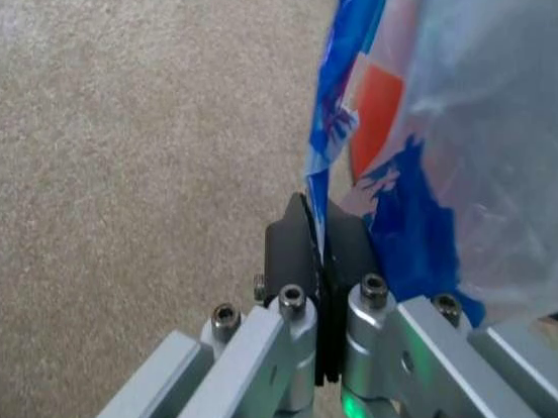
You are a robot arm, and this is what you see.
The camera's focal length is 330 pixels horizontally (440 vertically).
Is the point at <285, 169> nearer to the point the photo was taken from than the point at <126, 217>?
no
Quick one: depth of the point at <4, 53>? (in cm) No need to be exact. Tell me briefly.
Close to 36cm.
Find the carpet. Give the pixel, then the depth in cm.
<104, 144>, 35cm
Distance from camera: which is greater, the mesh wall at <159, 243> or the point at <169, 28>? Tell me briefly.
I can't find the mesh wall in this picture.
